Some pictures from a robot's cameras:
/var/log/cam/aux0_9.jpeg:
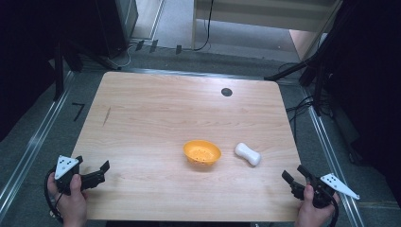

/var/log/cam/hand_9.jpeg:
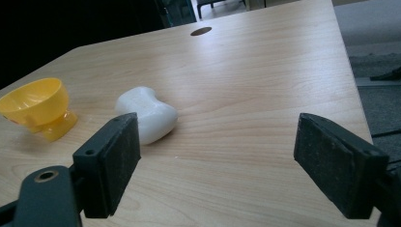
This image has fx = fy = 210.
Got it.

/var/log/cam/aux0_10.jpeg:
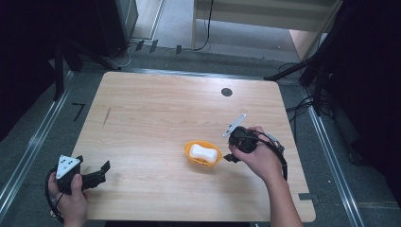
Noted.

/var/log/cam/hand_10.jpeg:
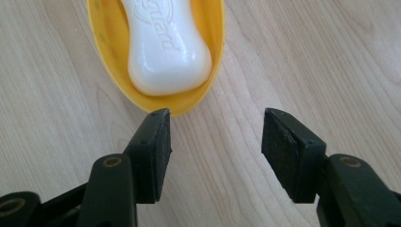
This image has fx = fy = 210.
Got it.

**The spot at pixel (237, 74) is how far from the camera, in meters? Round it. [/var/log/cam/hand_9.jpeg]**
It's roughly 0.27 m from the lens.

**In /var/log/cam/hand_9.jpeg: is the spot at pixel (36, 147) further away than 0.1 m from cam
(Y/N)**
Y

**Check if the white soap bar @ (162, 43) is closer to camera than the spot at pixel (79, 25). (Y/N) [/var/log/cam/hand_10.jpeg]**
Y

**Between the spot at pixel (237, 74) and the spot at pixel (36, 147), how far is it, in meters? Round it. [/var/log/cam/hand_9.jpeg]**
Around 0.28 m, point to point.

